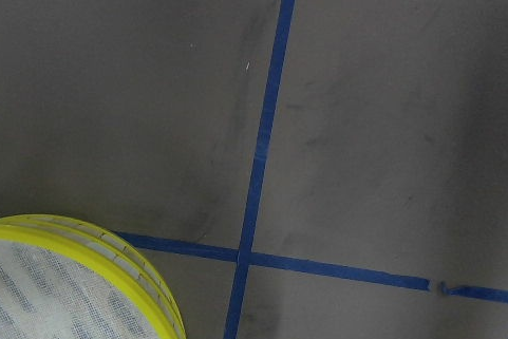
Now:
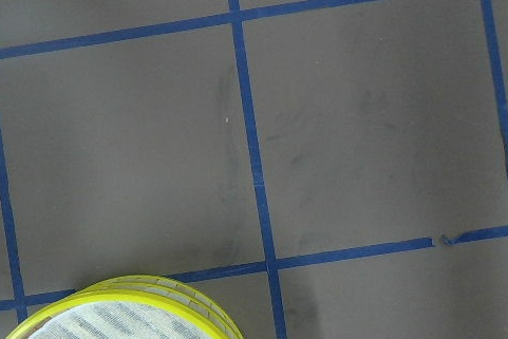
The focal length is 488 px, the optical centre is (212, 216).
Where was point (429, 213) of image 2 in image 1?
[436, 252]
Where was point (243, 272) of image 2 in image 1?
[208, 255]
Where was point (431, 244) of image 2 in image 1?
[426, 287]
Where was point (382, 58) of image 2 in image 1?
[447, 58]
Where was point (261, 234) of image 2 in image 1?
[243, 217]
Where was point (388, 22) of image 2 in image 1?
[467, 19]
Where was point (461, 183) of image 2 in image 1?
[481, 229]
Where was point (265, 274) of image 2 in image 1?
[233, 265]
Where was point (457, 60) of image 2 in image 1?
out of view
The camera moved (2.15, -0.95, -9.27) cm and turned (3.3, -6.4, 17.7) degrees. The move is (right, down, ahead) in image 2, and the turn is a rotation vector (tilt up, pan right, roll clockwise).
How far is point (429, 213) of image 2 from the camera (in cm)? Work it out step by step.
Match in image 1: (436, 252)
Lens distortion: small
Without the rotation = (436, 252) rotated by (-3.3, 6.4, -17.7) degrees = (510, 200)
Parallax in x = 510 - 429 = 81 px
Pixels from centre = 510 - 212 = 298 px
Depth = (focal length * move right - pixels from centre * move ahead) / parallax = (488 * 2.15 - 298 * (-9.27)) / 81 = (1049.2 - (-2762.46)) / 81 = 3811.66 / 81 = 47.1 cm
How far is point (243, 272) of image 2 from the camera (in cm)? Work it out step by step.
Match in image 1: (208, 255)
Lens distortion: small
Without the rotation = (208, 255) rotated by (-3.3, 6.4, -17.7) degrees = (279, 274)
Parallax in x = 279 - 243 = 36 px
Pixels from centre = 279 - 212 = 67 px
Depth = (focal length * move right - pixels from centre * move ahead) / parallax = (488 * 2.15 - 67 * (-9.27)) / 36 = (1049.2 - (-621.09)) / 36 = 1670.29 / 36 = 46.4 cm
